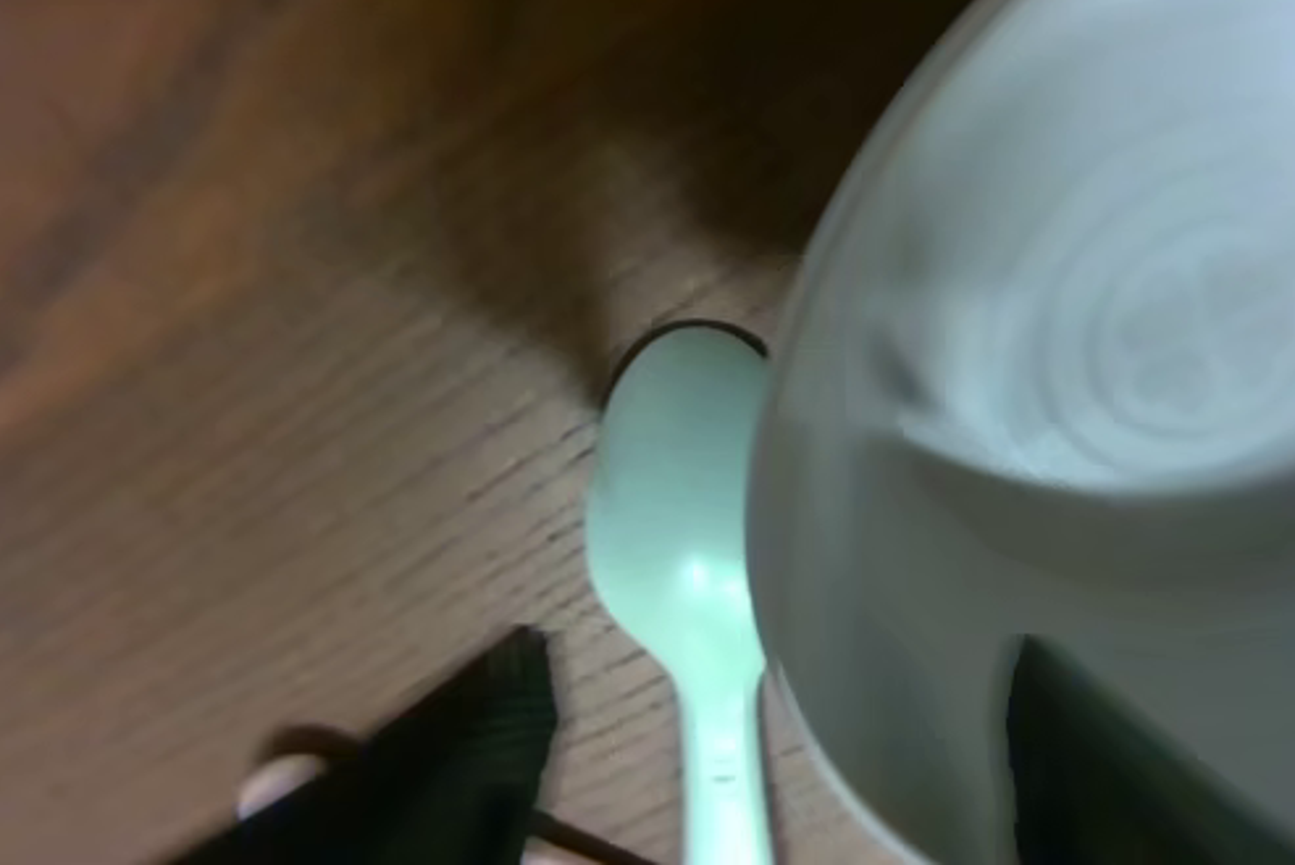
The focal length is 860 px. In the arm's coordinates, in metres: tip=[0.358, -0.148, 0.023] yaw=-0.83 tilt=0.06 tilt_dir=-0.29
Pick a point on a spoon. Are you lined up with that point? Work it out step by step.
Spoon: at (668, 479)
Where the gripper would land: (760, 564)
Gap right in the picture ≈ -0.012 m
Gap up in the picture ≈ 0.014 m
Picture right, in the arm's axes = (cos(yaw), sin(yaw)) = (cos(-0.83), sin(-0.83)) = (0.675, -0.738)
Picture up, in the arm's axes = (-sin(yaw), cos(yaw)) = (0.738, 0.675)
Move = gap right · picture right + gap up · picture up = -0.012 · (0.675, -0.738) + 0.014 · (0.738, 0.675) = (0.002, 0.018) m
Target = tip + move = (0.358, -0.148) + (0.002, 0.018) = (0.360, -0.130) m
Length of the move = √(0.002² + 0.018²) = 0.018 m
Lined up (within 0.02 m)? 0.018 < 0.02, so yes
